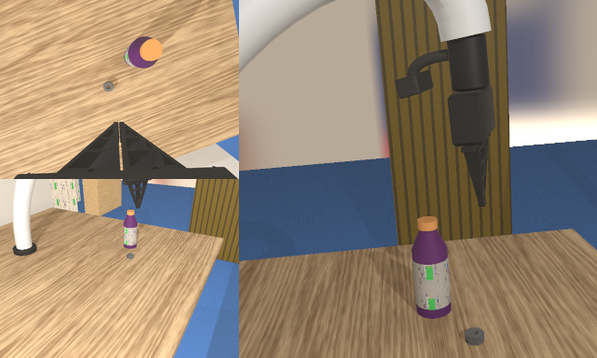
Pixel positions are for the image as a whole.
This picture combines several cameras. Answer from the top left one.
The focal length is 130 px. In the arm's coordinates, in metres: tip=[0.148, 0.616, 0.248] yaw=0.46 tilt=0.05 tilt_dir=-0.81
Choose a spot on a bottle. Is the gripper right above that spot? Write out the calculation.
Bottle: at (145, 51)
Spot straight below the gripper: (115, 91)
Gap right in the image ≈ 0.040 m
Gap up in the image ≈ 0.090 m
Image right, in the arm's axes = (cos(yaw), sin(yaw)) = (cos(0.46), sin(0.46)) = (0.896, 0.444)
Image up, in the arm's axes = (-sin(yaw), cos(yaw)) = (-0.444, 0.896)
Move = gap right × image right + gap up × image up = 0.040 × (0.896, 0.444) + 0.090 × (-0.444, 0.896) = (-0.004, 0.098) m
Goal = tip + move = (0.148, 0.616) + (-0.004, 0.098) = (0.144, 0.714) m
Distance to move = √((-0.004)² + 0.098²) = 0.098 m
Lined up (within 0.02 m)? 0.098 ≥ 0.02, so no
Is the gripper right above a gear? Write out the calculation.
Gear: at (107, 89)
Spot straight below the gripper: (115, 91)
Gap right in the image ≈ -0.023 m
Gap up in the image ≈ 0.010 m
Image right, in the arm's axes = (cos(yaw), sin(yaw)) = (cos(0.46), sin(0.46)) = (0.896, 0.444)
Image up, in the arm's axes = (-sin(yaw), cos(yaw)) = (-0.444, 0.896)
Move = gap right × image right + gap up × image up = -0.023 × (0.896, 0.444) + 0.010 × (-0.444, 0.896) = (-0.025, -0.001) m
Goal = tip + move = (0.148, 0.616) + (-0.025, -0.001) = (0.123, 0.615) m
Distance to move = √((-0.025)² + (-0.001)²) = 0.025 m
Lined up (within 0.02 m)? 0.025 ≥ 0.02, so no
